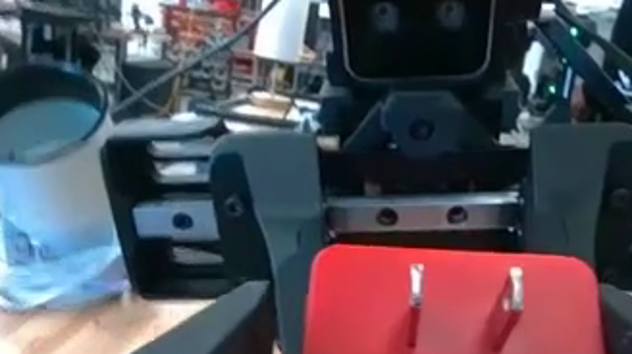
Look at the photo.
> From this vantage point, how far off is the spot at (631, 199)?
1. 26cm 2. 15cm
2
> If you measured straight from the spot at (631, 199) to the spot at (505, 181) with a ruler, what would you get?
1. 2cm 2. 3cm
2
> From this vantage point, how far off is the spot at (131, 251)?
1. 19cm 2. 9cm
1
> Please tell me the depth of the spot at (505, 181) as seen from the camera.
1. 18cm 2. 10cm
1
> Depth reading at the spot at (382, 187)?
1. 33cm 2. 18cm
2
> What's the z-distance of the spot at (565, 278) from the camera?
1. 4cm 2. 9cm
2
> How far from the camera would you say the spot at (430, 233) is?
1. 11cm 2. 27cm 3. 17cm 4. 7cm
3
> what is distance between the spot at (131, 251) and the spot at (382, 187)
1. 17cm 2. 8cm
2
